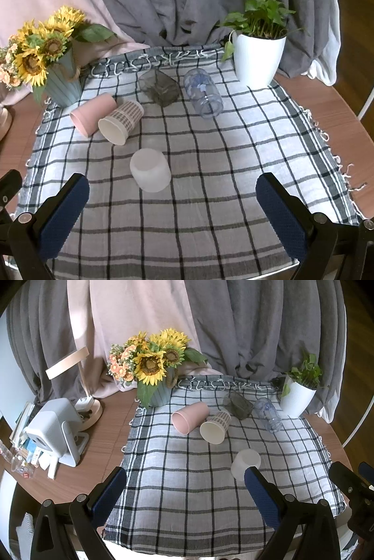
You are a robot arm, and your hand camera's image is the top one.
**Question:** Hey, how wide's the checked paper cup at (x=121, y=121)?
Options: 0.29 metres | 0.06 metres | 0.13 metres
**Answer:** 0.06 metres

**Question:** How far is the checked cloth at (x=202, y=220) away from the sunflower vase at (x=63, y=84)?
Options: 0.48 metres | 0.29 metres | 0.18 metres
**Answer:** 0.48 metres

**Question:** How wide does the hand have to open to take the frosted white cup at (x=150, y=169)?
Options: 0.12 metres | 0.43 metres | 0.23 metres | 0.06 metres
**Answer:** 0.06 metres

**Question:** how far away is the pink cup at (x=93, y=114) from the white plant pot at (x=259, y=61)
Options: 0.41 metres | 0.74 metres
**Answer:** 0.41 metres

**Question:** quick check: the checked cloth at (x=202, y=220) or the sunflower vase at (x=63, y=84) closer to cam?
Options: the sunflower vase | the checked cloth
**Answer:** the checked cloth

